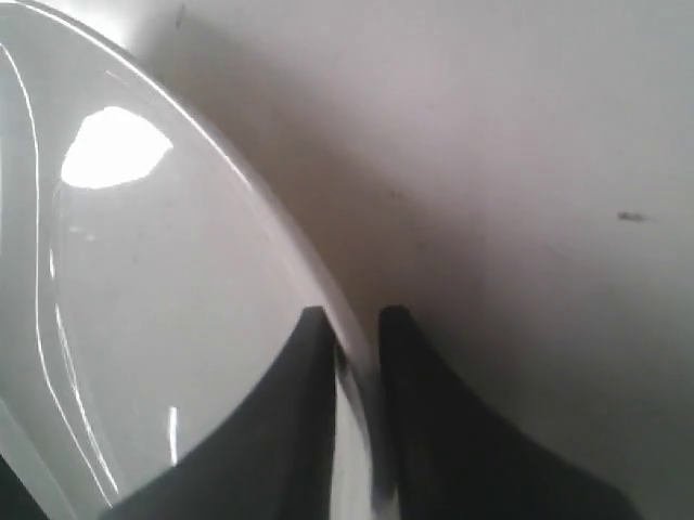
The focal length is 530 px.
What is the depth value of the point at <257, 154>? Answer: 150 millimeters
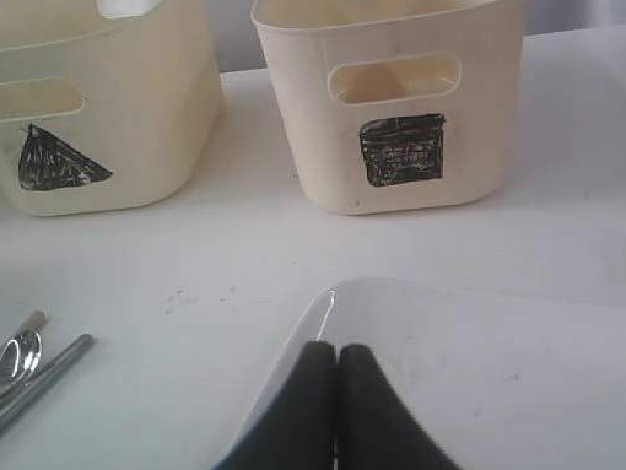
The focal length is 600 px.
What is the depth value of the white plate at <535, 381>? Answer: 319 millimeters
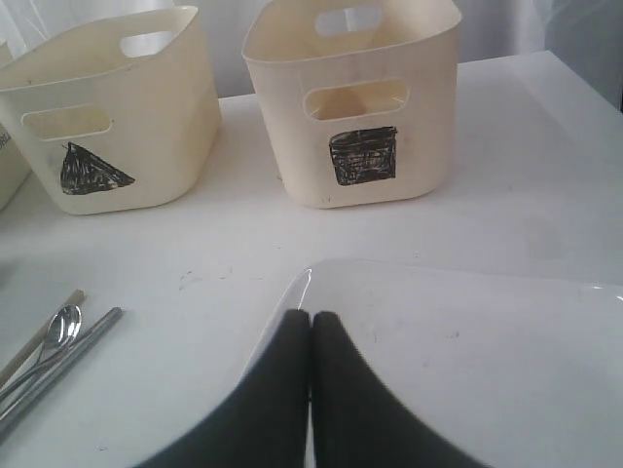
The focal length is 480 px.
What is the depth value of the white plate at <487, 351>? Answer: 311 millimeters
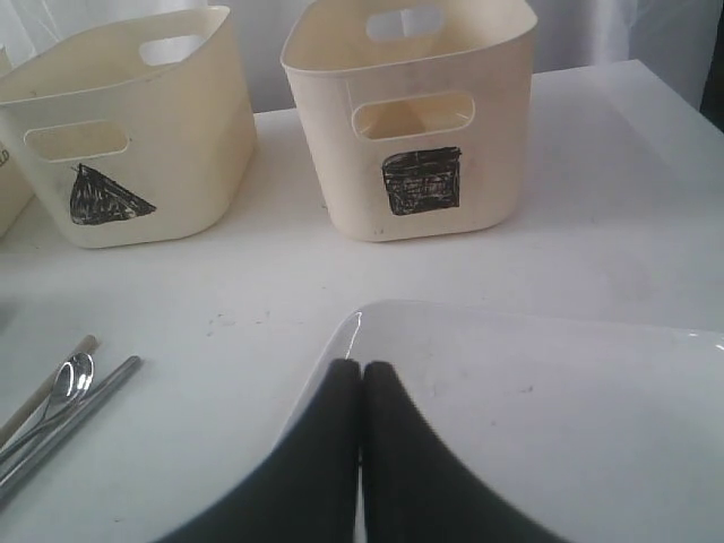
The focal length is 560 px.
What is the depth value of the point at <494, 71>? Answer: 355 millimeters
